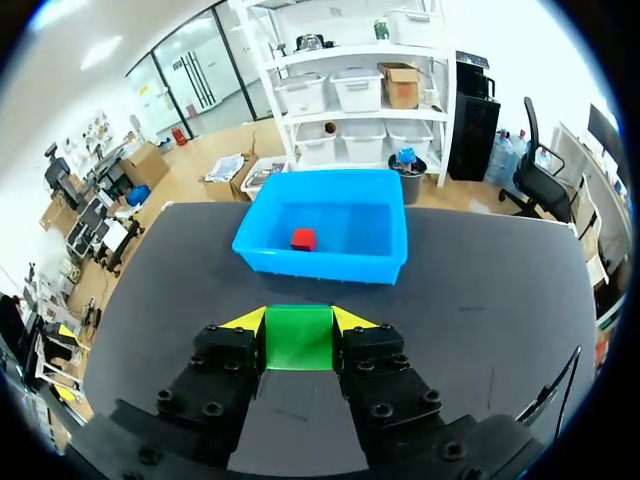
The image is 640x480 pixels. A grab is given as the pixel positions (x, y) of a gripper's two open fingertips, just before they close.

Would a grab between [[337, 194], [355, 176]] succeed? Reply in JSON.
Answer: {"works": true}

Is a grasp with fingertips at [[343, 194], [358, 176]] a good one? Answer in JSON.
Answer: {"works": true}

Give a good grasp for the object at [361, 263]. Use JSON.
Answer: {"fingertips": [[320, 286], [326, 251]]}

